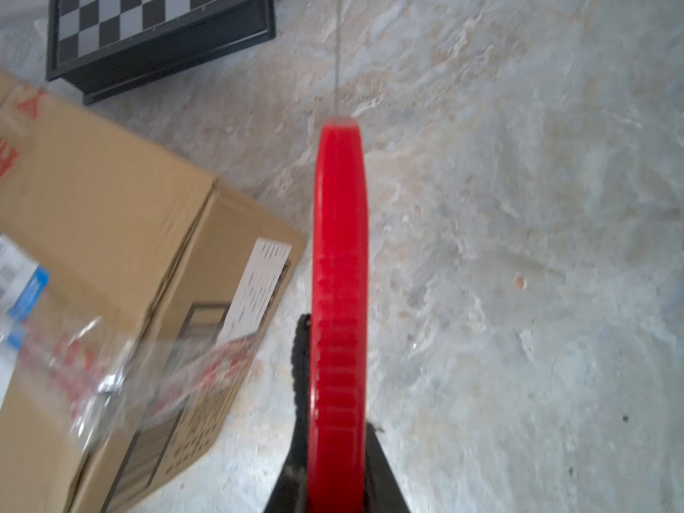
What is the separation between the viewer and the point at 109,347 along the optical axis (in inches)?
4.86

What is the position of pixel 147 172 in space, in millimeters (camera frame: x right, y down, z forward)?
(-95, -38, 139)

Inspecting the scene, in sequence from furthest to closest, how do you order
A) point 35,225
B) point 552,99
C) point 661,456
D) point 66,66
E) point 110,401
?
1. point 66,66
2. point 552,99
3. point 661,456
4. point 35,225
5. point 110,401

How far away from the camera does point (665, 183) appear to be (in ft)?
0.679

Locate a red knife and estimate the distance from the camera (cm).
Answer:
(340, 266), 5.6 cm

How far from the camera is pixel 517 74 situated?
240 mm

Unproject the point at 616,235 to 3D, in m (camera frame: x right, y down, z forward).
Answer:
(0.186, -0.012, 0.207)

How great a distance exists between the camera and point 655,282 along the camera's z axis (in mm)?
198

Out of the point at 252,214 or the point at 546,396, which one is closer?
the point at 252,214

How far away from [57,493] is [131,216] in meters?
0.122

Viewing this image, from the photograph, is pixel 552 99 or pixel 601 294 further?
pixel 552 99

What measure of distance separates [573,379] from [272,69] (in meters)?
0.348

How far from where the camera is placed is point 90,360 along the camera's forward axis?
124 millimetres

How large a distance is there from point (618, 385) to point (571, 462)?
5.6 cm

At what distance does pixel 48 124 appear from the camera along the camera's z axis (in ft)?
0.517

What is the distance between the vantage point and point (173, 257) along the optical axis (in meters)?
0.127

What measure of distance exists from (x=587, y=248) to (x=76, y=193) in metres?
0.313

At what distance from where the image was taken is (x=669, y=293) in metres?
0.195
